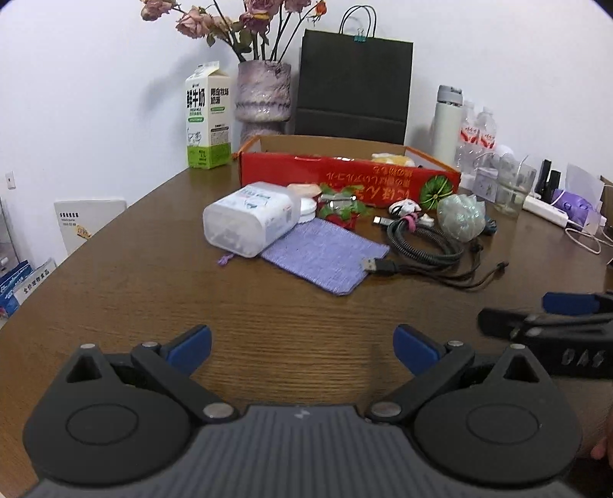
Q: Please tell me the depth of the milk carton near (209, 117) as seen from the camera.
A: 19.5 inches
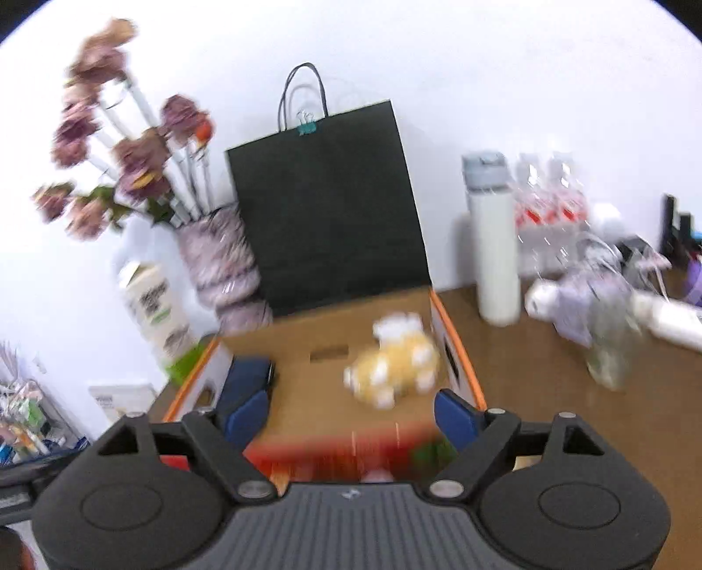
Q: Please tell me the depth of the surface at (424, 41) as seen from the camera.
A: 14.2 inches
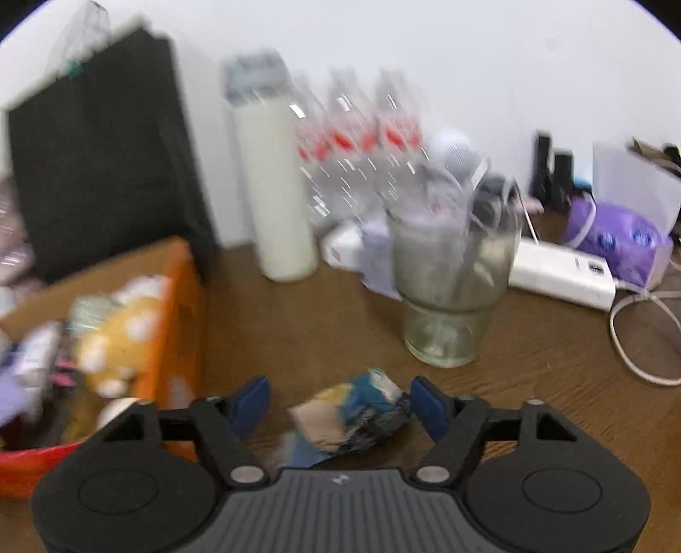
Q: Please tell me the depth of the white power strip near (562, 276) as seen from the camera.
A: 9.6 inches
